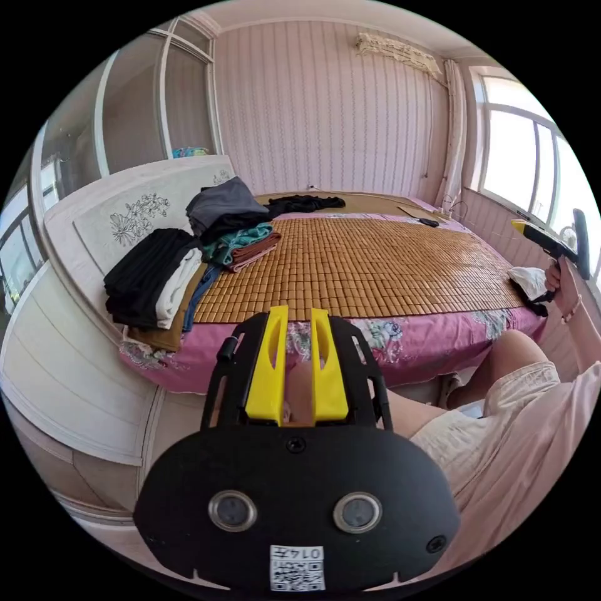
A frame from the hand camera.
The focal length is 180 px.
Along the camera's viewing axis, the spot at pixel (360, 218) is 115.4 cm out.
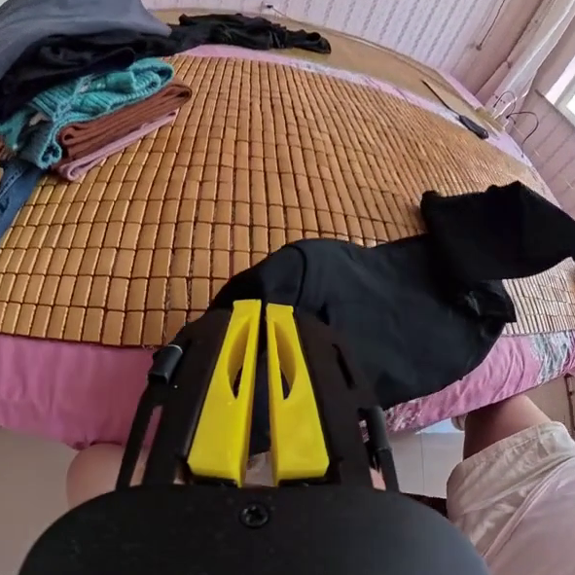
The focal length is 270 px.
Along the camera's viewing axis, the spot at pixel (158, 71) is 35.5 cm out.
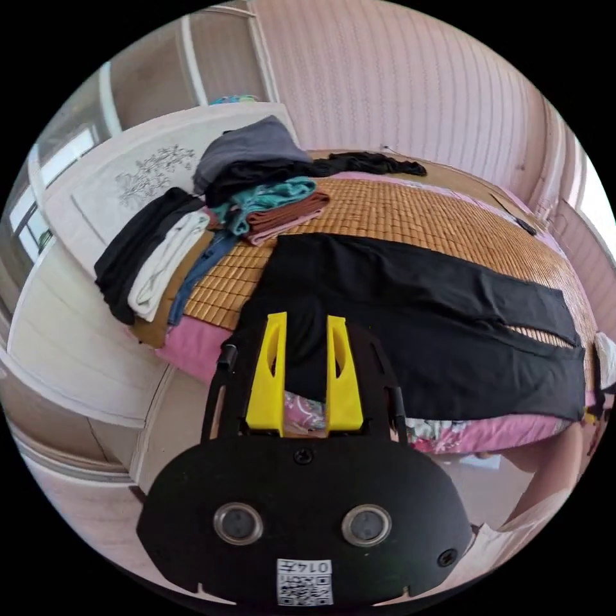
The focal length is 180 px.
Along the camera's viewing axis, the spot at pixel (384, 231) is 48.2 cm out.
